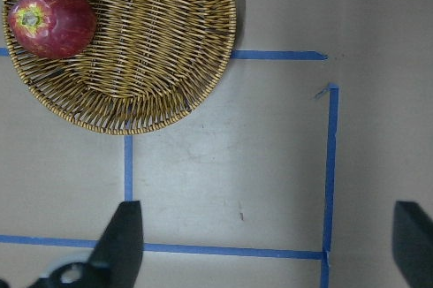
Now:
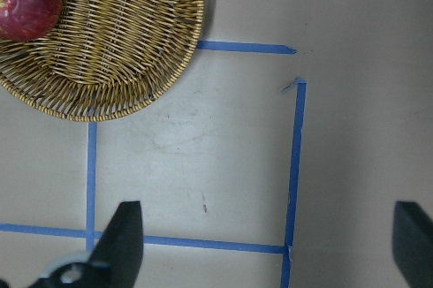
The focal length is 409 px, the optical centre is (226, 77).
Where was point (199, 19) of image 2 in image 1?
[232, 30]
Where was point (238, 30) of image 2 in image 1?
[268, 38]
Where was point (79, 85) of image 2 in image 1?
[115, 99]
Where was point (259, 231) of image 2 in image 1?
[296, 237]
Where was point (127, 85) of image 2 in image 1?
[162, 97]
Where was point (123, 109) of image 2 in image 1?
[160, 122]
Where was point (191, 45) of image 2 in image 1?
[225, 55]
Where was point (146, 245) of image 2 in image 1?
[184, 254]
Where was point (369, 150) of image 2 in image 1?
[404, 152]
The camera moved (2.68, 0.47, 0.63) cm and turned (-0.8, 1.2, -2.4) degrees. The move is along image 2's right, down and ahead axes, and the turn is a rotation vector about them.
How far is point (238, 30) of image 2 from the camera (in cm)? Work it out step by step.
Match in image 1: (268, 38)
Lens distortion: small
With the camera's turn undone = (268, 38) rotated by (0.8, -1.2, 2.4) degrees = (261, 34)
Parallax in x = 261 − 238 = 23 px
Pixels from centre = 261 − 226 = 35 px
Depth = (focal length × move right − pixels from centre × move ahead) ÷ parallax = (409 × 2.68 − 35 × 0.63) ÷ 23 = (1096.12 − 22.05) ÷ 23 = 1074.07 ÷ 23 = 46.7 cm
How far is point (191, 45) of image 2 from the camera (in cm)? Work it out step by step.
Match in image 1: (225, 55)
Lens distortion: small
With the camera's turn undone = (225, 55) rotated by (0.8, -1.2, 2.4) degrees = (217, 49)
Parallax in x = 217 − 191 = 26 px
Pixels from centre = 217 − 226 = -9 px
Depth = (focal length × move right − pixels from centre × move ahead) ÷ parallax = (409 × 2.68 − (-9) × 0.63) ÷ 26 = (1096.12 − (-5.67)) ÷ 26 = 1101.79 ÷ 26 = 42.4 cm
